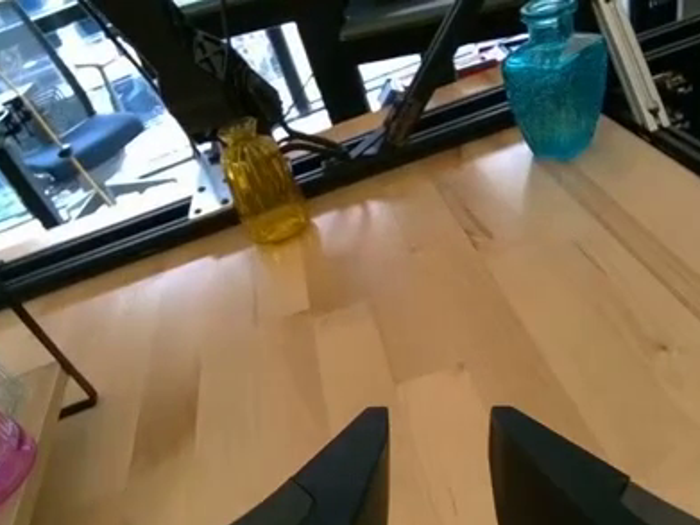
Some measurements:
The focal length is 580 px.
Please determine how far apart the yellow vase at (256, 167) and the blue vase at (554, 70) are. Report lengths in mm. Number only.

264

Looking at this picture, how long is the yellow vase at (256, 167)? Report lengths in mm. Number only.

110

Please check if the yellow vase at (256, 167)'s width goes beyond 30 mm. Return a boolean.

true

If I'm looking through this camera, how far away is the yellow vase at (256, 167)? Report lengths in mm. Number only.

514

